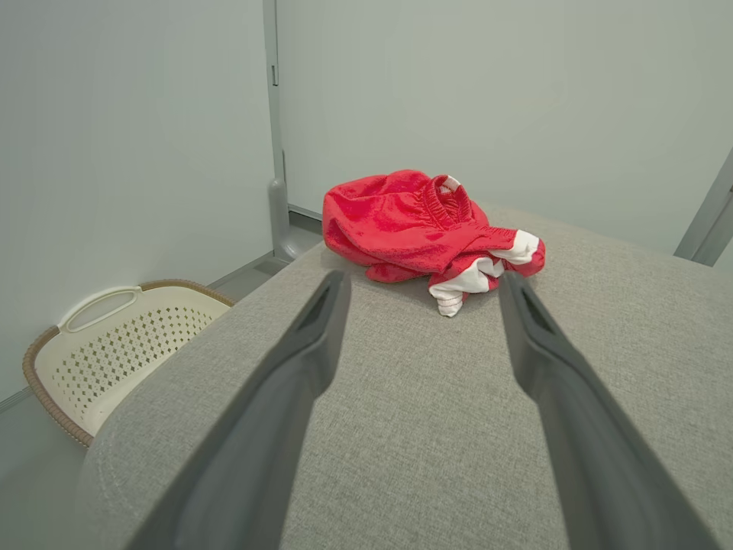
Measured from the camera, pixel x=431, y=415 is 0.228 metres away.
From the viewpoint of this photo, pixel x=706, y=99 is 0.529 metres away.
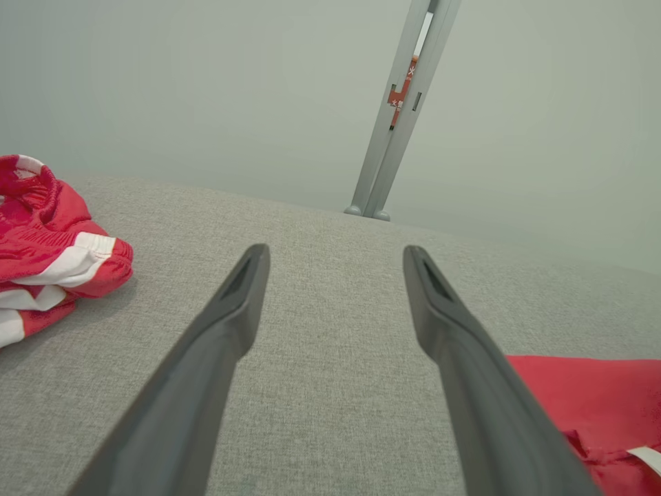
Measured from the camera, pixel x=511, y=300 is 0.342 metres away.
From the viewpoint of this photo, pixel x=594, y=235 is 0.849 metres away.
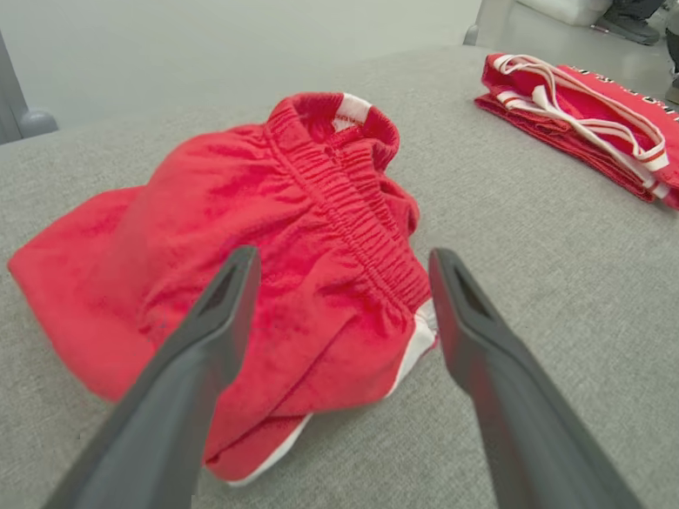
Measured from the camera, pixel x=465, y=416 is 0.181 metres away.
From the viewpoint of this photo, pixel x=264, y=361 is 0.115 metres away.
